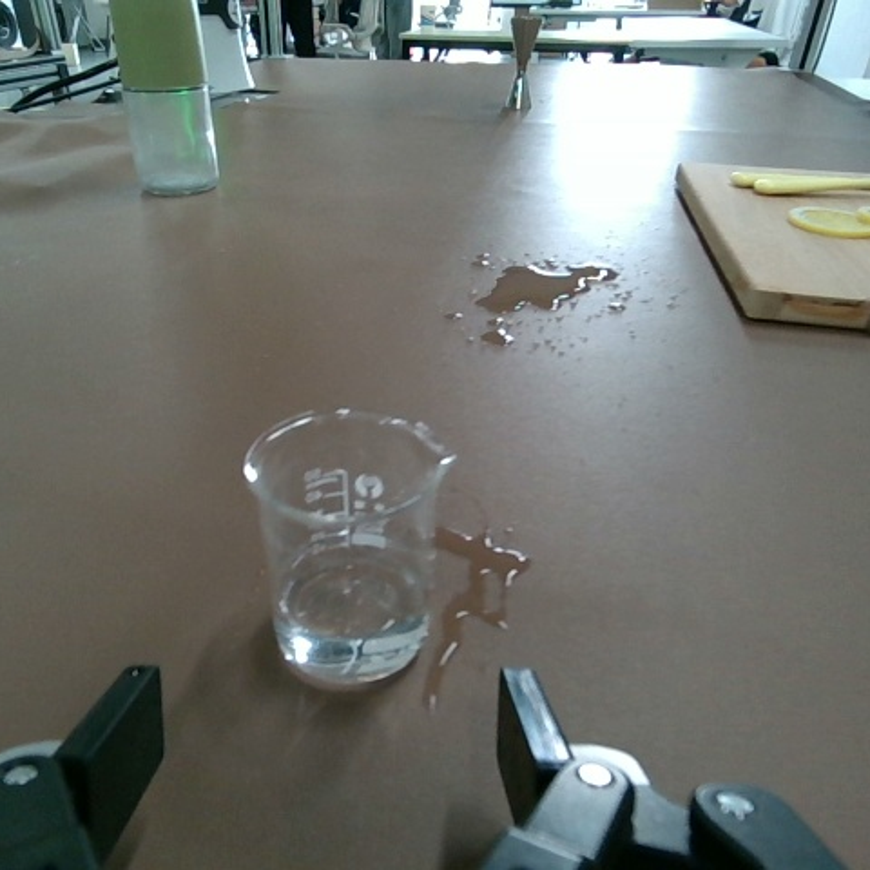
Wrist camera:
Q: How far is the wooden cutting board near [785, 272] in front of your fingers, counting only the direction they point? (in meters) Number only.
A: 0.250
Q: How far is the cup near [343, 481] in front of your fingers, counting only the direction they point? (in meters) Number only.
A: 0.069
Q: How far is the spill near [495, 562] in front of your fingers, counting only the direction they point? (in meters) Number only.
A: 0.063
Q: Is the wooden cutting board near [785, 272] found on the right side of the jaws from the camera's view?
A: yes
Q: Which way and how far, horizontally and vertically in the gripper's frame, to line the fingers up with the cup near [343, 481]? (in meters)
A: left: 0.001 / up: 0.038
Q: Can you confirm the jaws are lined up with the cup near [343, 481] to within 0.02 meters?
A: no
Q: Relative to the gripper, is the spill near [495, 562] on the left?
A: no
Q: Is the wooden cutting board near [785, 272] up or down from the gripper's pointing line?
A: up
